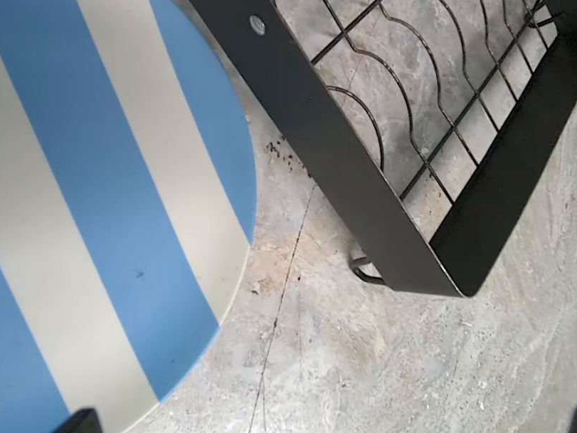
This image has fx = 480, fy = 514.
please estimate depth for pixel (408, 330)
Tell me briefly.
It's 30.5 centimetres away.
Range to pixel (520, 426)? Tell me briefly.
The camera is 35.8 centimetres from pixel (520, 426).
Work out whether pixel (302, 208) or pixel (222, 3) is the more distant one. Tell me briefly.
Pixel (302, 208) is farther.
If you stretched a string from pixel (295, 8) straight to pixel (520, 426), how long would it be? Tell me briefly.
Around 31.9 centimetres, point to point.
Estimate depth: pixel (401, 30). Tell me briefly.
I'd estimate 29.2 centimetres.
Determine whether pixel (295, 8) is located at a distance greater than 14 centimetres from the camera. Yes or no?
Yes
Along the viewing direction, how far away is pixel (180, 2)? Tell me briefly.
I'd estimate 23.6 centimetres.
